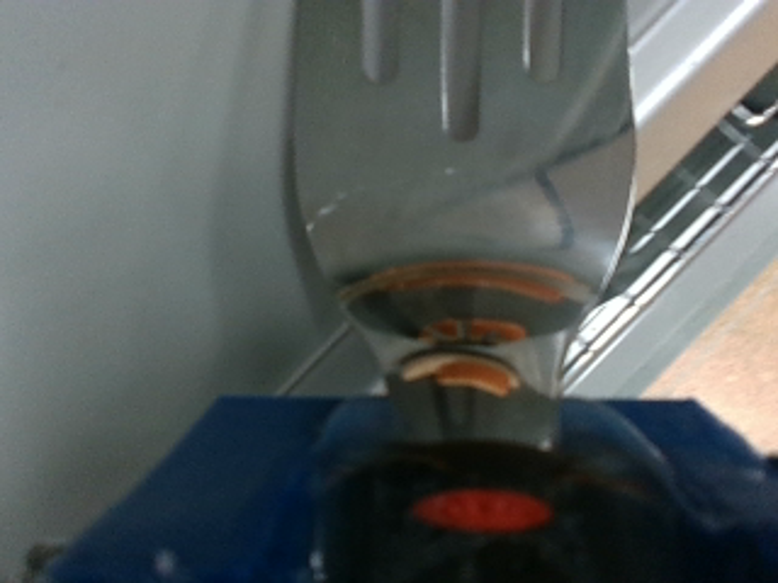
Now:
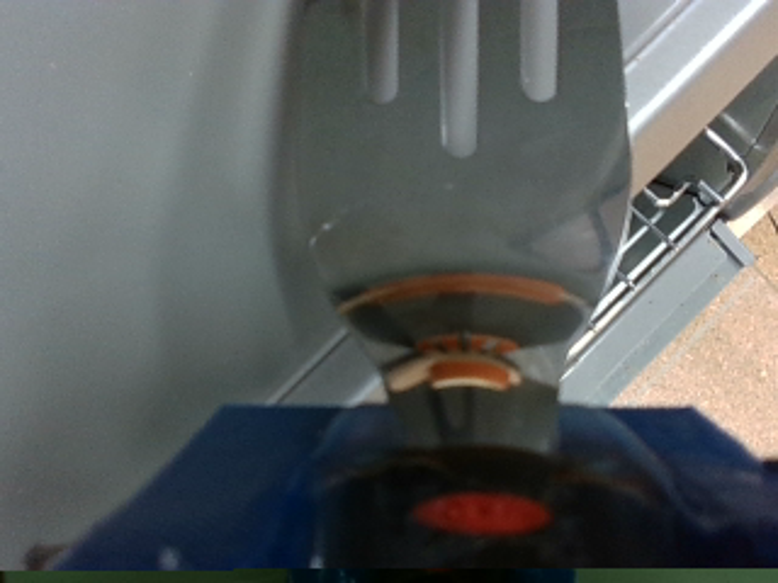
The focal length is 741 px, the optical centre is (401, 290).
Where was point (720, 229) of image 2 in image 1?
out of view
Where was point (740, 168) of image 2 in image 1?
out of view
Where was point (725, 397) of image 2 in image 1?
out of view
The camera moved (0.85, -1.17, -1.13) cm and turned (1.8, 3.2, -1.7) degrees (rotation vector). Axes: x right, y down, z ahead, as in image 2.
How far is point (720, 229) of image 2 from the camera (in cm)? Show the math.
Same point in image 1: out of view, so can't triangulate
Estimated depth: about 29.1 cm
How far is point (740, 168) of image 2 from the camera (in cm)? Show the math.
Same point in image 1: out of view, so can't triangulate
Estimated depth: about 23.7 cm
